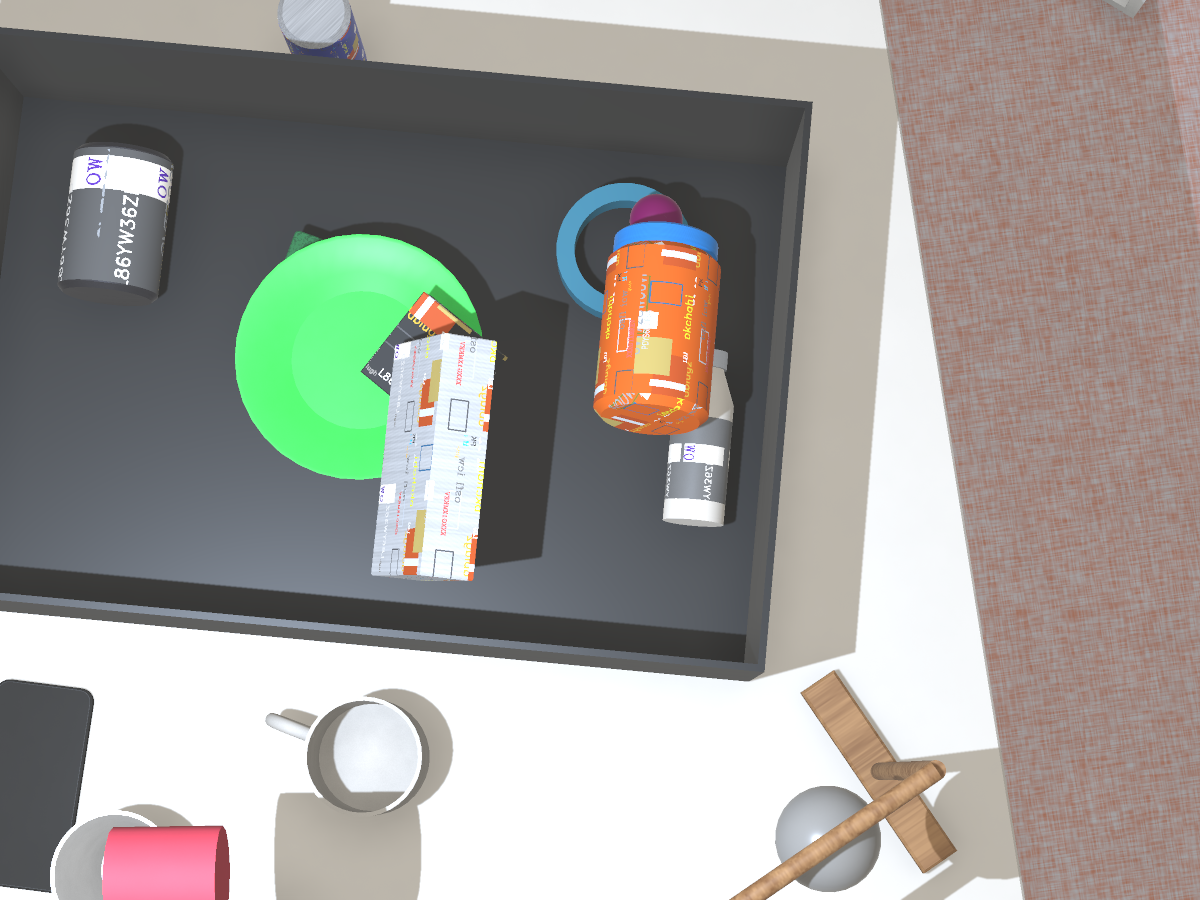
The spot at column 1188, row 298 closer than the can at pixel column 115, row 224? -> no
The spot at column 895, row 47 closer than the jar at pixel column 658, row 329? -> no
The mug at pixel column 361, row 755 closer than the spot at column 1007, row 711? -> yes
The spot at column 921, row 800 closer than the spot at column 1141, row 619? -> yes
Camera-to-plate at pixel column 329, row 346 range? Round it. -> ~6ft
What distance is the spot at column 646, row 311 from the camera at? Round it. -> ~6ft
So is the spot at column 273, row 583 further from the camera than 10ft, would you say? -> no
Please determine how far apart the plate at pixel column 329, row 346 and the spot at column 921, row 800 are. Round it. -> ~2ft
